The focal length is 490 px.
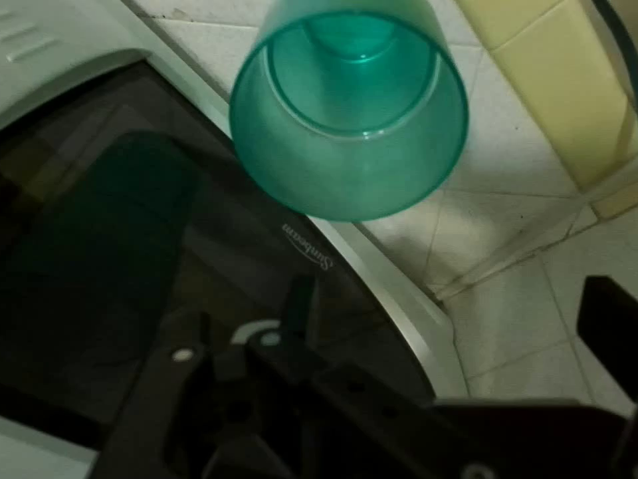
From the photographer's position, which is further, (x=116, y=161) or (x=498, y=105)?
(x=498, y=105)

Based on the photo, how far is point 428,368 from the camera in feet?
1.19

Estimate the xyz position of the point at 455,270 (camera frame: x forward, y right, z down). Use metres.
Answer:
(0.426, 0.122, 0.028)

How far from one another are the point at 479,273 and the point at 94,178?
1.041ft

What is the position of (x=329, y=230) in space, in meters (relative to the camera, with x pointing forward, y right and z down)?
(0.334, 0.007, -0.006)

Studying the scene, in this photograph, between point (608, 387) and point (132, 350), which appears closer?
point (132, 350)

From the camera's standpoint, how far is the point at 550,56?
0.923ft

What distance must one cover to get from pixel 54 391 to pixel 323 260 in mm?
189

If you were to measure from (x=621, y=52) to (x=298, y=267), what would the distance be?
25.2 centimetres

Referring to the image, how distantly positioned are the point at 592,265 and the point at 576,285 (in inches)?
0.75

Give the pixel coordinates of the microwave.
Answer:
(219, 240)

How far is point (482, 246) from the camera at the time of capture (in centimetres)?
40.3

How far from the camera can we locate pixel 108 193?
22.5 cm

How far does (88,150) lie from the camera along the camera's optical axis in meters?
0.22

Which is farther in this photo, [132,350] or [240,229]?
[240,229]

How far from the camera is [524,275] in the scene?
0.40 meters

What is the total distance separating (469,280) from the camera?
1.402 feet

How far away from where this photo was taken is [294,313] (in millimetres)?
131
